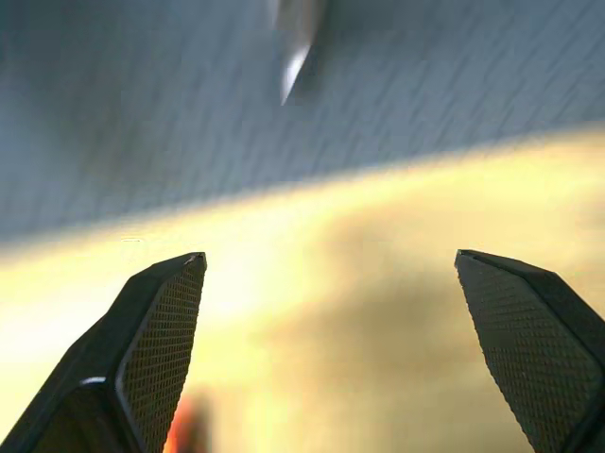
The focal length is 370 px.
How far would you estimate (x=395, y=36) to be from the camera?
21.1 centimetres

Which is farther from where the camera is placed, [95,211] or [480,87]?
[95,211]

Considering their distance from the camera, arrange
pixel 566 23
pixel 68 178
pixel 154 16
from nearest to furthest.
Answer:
pixel 154 16, pixel 566 23, pixel 68 178

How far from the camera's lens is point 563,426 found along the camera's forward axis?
6.3 centimetres

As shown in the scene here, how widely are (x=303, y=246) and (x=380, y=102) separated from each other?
0.374 ft

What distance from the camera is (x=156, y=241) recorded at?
0.301m

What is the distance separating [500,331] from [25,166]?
28.8 centimetres

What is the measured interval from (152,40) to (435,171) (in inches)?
8.54

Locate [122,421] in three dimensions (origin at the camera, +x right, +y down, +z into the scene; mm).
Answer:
(-29, 31, 58)

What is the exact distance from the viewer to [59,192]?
26.6cm

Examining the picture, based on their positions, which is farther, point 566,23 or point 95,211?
point 95,211

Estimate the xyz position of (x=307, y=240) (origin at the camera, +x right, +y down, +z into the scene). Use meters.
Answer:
(0.004, 0.008, 0.281)

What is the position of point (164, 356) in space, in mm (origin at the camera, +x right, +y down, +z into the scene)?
(-27, 25, 72)

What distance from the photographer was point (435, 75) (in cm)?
23.3

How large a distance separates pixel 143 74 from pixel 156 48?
1.8 cm

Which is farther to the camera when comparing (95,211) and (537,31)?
(95,211)

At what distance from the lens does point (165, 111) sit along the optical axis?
0.752 ft

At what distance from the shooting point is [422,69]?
9.03 inches

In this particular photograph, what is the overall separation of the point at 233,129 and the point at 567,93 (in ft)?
0.772

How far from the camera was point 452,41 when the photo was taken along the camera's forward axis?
218 mm

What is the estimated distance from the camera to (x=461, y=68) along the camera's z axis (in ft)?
0.762

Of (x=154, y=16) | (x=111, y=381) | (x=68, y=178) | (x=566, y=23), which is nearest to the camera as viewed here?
(x=111, y=381)

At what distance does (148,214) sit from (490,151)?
272 millimetres
